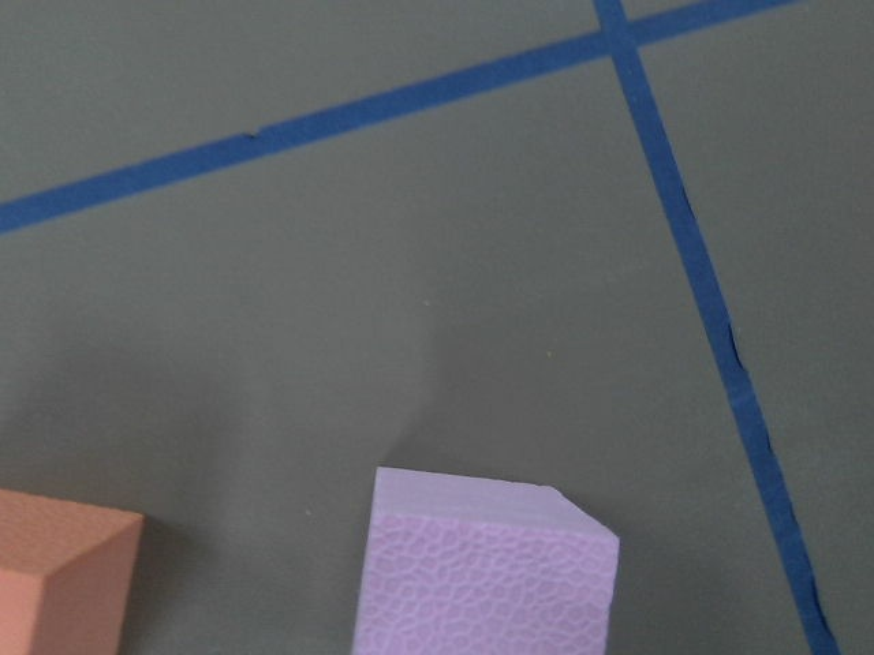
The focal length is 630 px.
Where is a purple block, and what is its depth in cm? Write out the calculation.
Pixel: (481, 566)
Edges: (366, 560), (612, 588)
Size in the image = √((612 - 366)² + (588 - 560)²) = 248 px
Actual size ≈ 5.8 cm
Distance from the camera = focal length × actual size / size in the image = 630 × 5.8 / 248 = 14.7 cm
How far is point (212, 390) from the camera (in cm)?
21.0
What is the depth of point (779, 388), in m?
0.223
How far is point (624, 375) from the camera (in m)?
0.219
